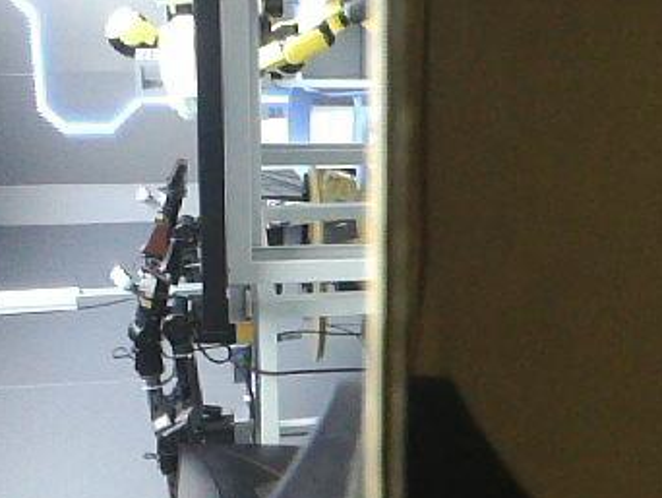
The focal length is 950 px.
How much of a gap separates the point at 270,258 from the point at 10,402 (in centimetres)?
190.0

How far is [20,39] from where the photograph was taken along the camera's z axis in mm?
4056

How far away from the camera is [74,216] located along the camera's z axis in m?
4.288

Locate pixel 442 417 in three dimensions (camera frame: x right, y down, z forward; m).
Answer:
(0.012, 0.018, 0.104)

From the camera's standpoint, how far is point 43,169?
423.4 cm

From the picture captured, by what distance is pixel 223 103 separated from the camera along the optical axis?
148.7cm

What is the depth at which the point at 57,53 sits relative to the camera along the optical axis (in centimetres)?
408.2

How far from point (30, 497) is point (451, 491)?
9.790 feet

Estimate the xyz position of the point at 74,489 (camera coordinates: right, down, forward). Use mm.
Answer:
(-742, 697, 2895)

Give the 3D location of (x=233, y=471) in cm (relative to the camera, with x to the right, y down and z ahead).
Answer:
(-16.9, 38.9, 171.7)

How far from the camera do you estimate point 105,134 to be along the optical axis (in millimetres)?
4206

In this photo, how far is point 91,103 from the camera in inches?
163.65

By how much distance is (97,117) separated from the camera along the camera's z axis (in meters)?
4.179

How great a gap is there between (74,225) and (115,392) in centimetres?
122.3

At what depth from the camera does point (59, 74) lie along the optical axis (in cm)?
411.2
